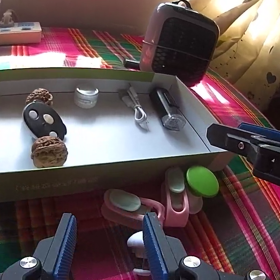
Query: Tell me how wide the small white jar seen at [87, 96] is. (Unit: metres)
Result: 0.026
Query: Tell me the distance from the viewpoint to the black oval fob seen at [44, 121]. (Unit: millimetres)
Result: 188
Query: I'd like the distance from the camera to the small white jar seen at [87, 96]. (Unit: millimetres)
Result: 236
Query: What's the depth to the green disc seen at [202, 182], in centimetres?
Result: 17.3
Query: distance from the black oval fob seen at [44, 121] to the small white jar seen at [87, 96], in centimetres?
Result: 6.8
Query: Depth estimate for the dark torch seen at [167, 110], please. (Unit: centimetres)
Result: 25.1
